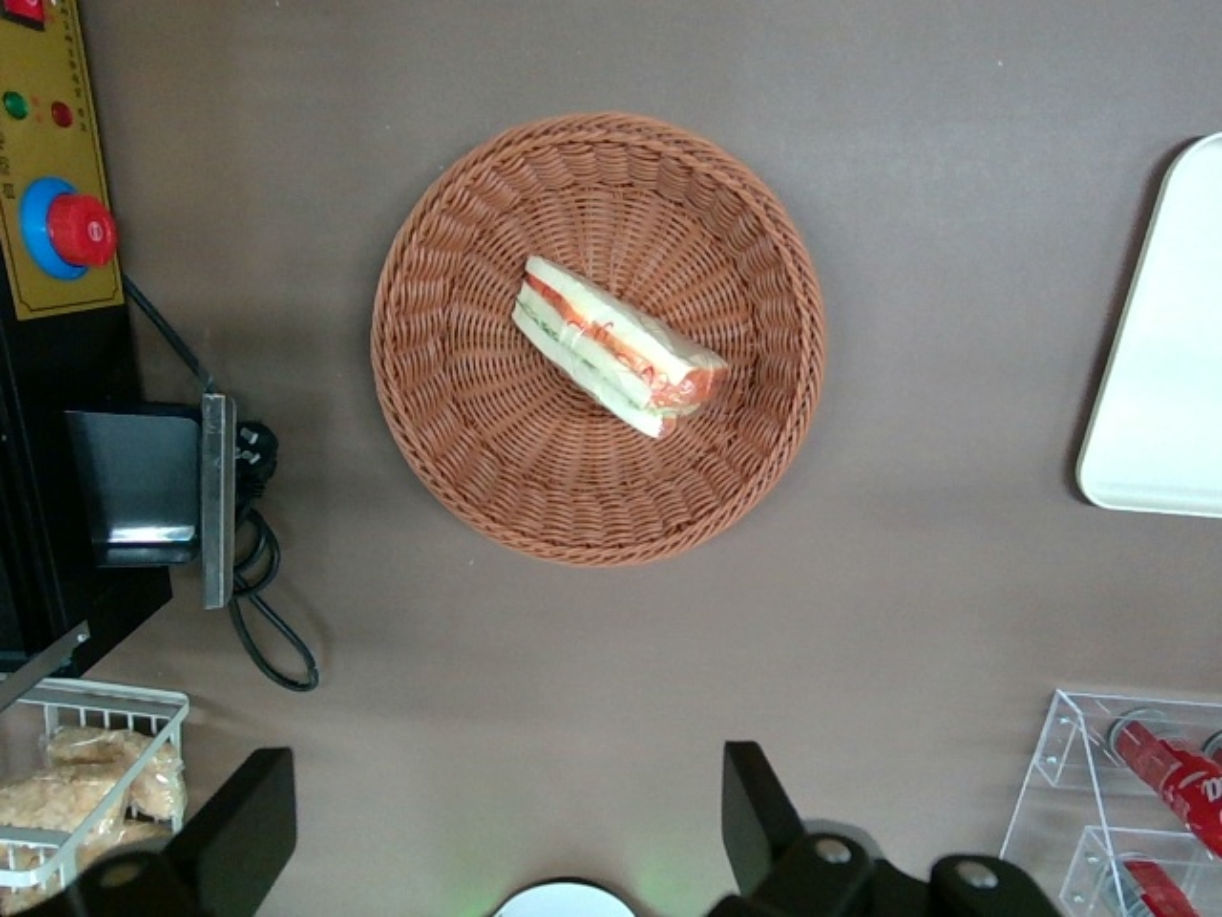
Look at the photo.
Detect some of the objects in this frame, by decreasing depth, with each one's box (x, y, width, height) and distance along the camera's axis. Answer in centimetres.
1. clear acrylic bin: [1001, 690, 221, 227], 66.5 cm
2. packaged bread: [76, 820, 98, 51], 60.4 cm
3. packaged bread: [46, 726, 141, 94], 59.9 cm
4. red soda can: [1107, 711, 115, 145], 56.0 cm
5. packaged bread: [0, 762, 126, 71], 55.4 cm
6. white tray: [1077, 134, 145, 382], 55.4 cm
7. white wire basket: [0, 678, 189, 214], 51.4 cm
8. round wicker basket: [372, 113, 453, 452], 49.3 cm
9. black yellow control box: [0, 0, 122, 321], 43.3 cm
10. wrapped sandwich: [512, 256, 215, 181], 41.9 cm

